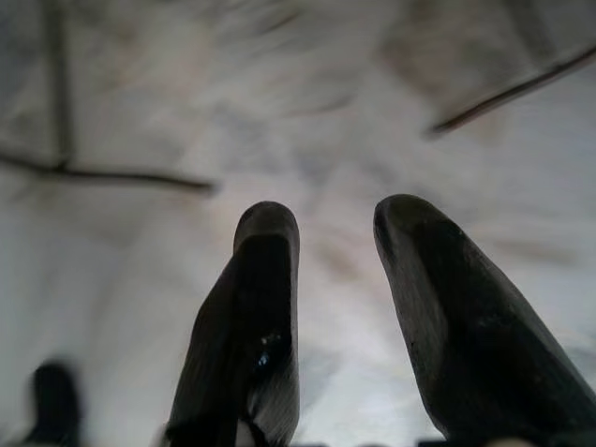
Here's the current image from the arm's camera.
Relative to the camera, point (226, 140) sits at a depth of 0.752 m.
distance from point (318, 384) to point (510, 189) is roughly 0.551 m
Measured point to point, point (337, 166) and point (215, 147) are 0.245 m apart.
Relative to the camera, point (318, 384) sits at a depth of 0.631 m.
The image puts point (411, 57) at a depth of 0.839 m.
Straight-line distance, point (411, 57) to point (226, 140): 0.451 m.
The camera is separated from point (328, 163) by 0.762 m.
